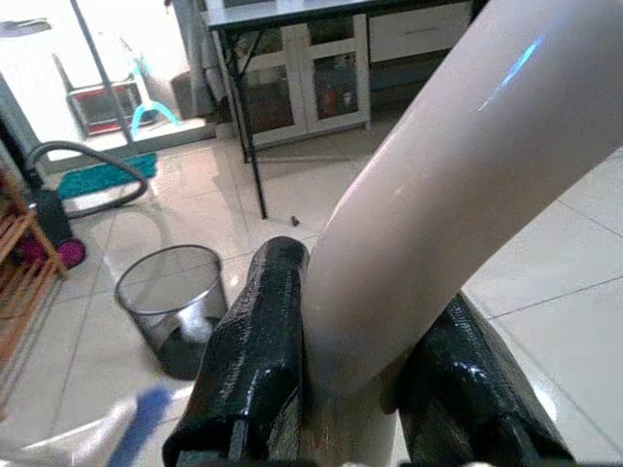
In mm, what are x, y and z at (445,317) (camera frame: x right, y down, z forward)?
(21, 14, 62)

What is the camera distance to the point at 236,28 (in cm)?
105.8

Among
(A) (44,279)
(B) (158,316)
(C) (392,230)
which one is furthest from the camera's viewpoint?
(A) (44,279)

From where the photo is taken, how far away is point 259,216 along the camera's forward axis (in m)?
1.414

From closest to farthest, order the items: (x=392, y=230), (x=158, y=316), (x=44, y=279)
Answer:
(x=392, y=230), (x=158, y=316), (x=44, y=279)

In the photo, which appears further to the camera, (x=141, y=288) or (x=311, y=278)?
(x=141, y=288)

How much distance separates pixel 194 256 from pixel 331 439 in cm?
90.9

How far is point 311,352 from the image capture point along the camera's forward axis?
0.204 ft

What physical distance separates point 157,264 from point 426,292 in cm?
95.2

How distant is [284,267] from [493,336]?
0.115 feet

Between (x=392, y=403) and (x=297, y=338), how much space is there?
0.026 metres

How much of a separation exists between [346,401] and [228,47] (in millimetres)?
1182

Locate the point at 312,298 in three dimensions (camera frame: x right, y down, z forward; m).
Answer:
(0.000, 0.011, 0.061)

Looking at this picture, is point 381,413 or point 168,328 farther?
point 168,328

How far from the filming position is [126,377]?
0.921 m

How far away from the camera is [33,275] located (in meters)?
1.221

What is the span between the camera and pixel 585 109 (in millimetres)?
56

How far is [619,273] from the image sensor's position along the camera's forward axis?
965mm

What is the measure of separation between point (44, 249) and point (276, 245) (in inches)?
54.46

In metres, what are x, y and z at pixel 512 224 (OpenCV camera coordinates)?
(0.031, -0.001, 0.059)

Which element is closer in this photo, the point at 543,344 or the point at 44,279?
the point at 543,344

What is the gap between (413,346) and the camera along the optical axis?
0.061 meters

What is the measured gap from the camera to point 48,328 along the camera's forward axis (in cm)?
109.3
